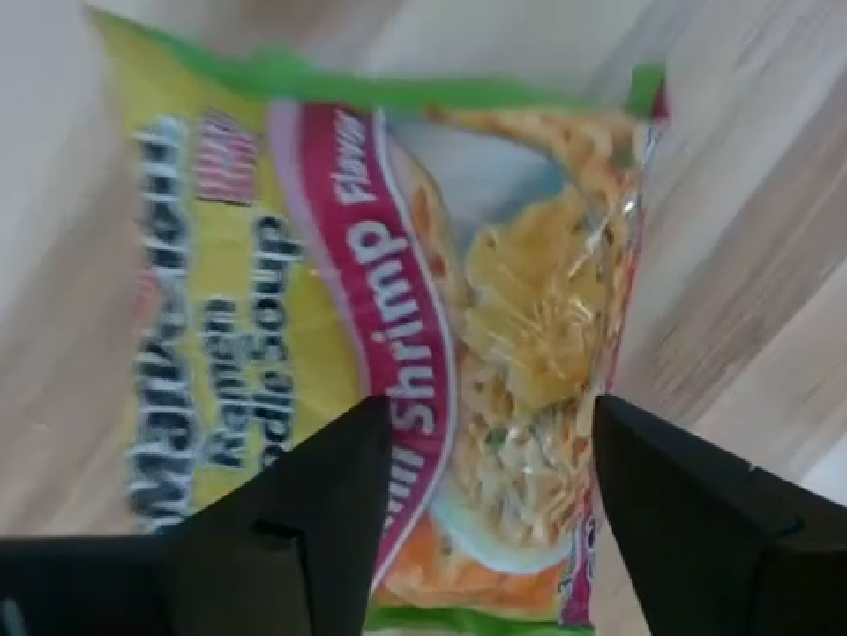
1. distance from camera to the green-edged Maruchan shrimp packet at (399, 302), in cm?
The depth is 10.3 cm.
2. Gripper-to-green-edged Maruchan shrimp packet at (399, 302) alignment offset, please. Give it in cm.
1.7 cm to the left and 2.3 cm up should do it.
